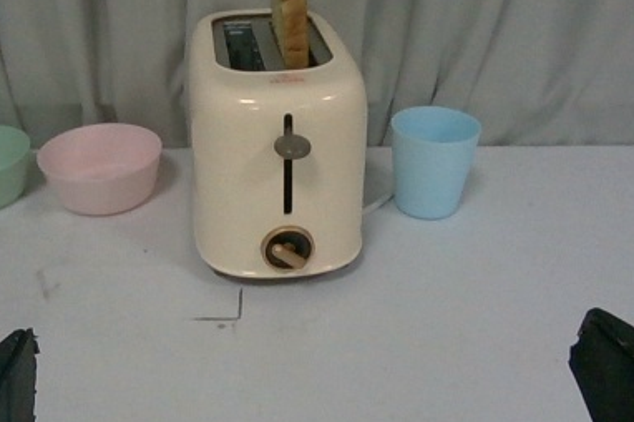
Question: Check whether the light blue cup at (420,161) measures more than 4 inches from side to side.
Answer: no

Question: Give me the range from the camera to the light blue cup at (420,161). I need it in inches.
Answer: 22.3

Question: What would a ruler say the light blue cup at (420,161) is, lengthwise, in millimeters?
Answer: 103

